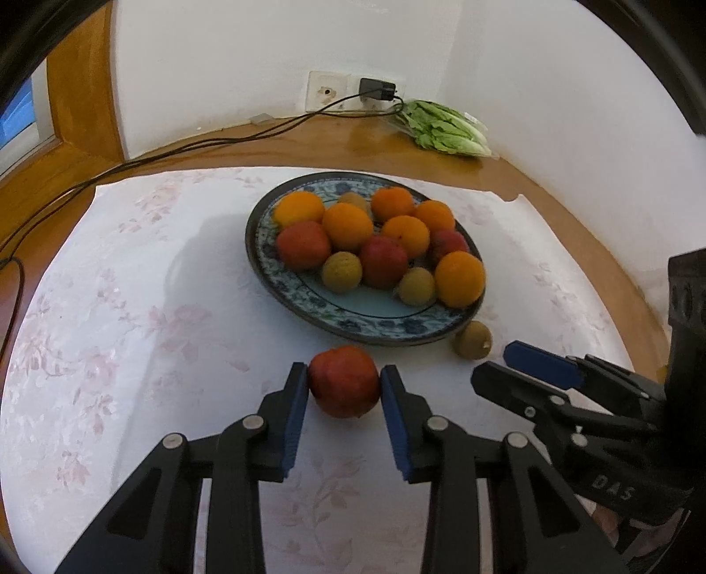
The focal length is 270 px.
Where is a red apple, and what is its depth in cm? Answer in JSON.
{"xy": [344, 382], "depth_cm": 10.7}
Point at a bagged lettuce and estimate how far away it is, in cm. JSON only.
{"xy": [446, 130], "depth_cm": 39.0}
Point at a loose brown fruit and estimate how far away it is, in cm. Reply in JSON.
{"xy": [473, 338], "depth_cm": 14.5}
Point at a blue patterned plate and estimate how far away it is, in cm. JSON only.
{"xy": [353, 325], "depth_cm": 14.9}
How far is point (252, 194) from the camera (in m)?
0.23
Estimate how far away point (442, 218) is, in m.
0.19
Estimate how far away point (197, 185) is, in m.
0.22
